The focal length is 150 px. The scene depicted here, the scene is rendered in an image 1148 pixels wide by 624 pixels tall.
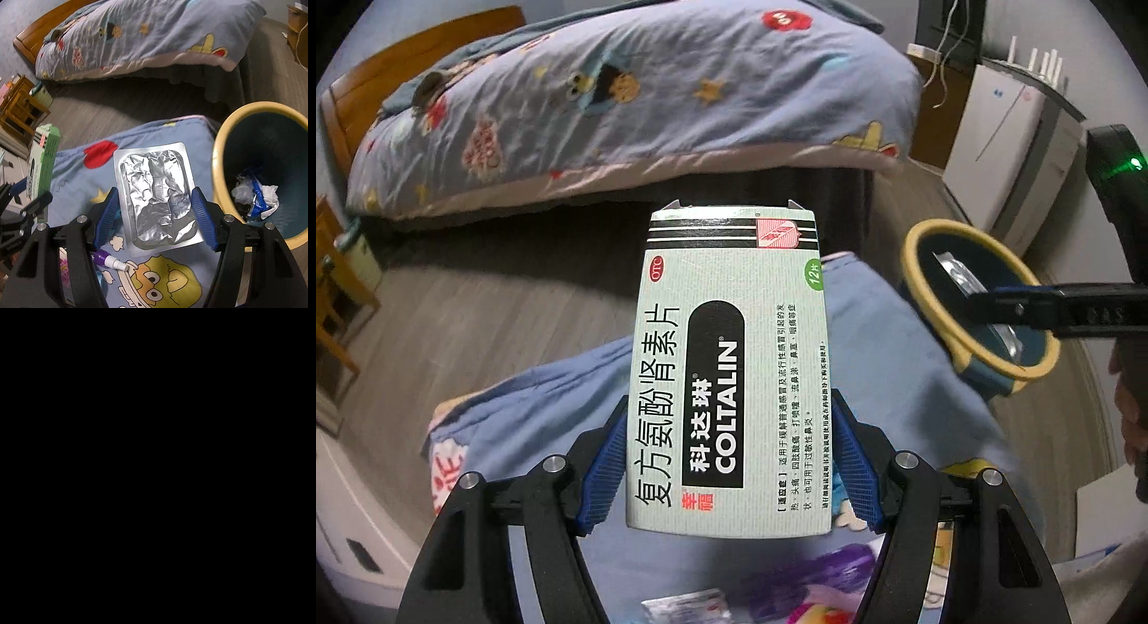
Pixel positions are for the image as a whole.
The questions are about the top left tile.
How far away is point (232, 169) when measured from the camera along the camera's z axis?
1.163ft

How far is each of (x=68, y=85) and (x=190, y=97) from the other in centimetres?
131.4

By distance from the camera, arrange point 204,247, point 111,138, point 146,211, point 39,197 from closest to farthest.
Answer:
point 146,211 < point 39,197 < point 204,247 < point 111,138

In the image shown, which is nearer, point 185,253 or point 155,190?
point 155,190

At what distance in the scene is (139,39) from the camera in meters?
0.336

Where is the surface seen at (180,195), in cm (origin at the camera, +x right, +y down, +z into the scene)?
(2.2, 3.5, 11.7)

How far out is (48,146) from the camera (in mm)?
140

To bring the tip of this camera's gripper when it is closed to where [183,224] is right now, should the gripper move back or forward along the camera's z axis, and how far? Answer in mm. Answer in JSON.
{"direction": "back", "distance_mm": 20}

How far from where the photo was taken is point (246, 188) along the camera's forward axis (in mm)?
313

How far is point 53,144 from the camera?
14.6 cm

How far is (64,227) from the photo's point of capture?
0.068 meters

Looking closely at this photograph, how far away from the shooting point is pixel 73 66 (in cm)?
66.8

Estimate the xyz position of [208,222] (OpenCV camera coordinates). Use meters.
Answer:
(0.034, 0.042, 0.078)

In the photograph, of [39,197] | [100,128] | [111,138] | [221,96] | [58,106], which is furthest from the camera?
[58,106]

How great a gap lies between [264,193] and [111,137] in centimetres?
41.4

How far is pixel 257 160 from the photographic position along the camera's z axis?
0.330 metres

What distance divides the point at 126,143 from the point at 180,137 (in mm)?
109

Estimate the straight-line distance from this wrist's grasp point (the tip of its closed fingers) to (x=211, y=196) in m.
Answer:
0.110

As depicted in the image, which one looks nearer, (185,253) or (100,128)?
(185,253)

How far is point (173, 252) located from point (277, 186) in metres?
0.332

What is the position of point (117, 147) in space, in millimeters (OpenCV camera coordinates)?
(-76, -13, 293)

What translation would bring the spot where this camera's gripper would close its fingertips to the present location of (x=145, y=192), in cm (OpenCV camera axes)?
(-1.0, -0.6, -1.2)

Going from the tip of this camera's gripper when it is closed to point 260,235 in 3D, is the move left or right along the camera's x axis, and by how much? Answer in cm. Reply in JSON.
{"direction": "right", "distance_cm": 6.0}

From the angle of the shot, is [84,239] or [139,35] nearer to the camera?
[84,239]

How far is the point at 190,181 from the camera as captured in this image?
12.4 centimetres

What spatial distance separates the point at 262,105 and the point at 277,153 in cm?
15.0

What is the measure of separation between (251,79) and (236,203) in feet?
1.179
